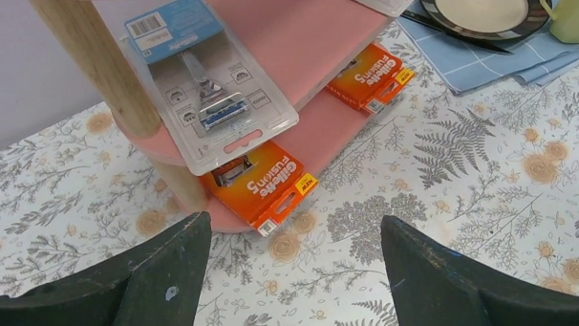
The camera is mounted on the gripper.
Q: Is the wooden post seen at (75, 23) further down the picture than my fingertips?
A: no
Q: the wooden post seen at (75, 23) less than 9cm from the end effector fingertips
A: no
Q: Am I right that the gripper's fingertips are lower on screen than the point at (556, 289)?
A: no
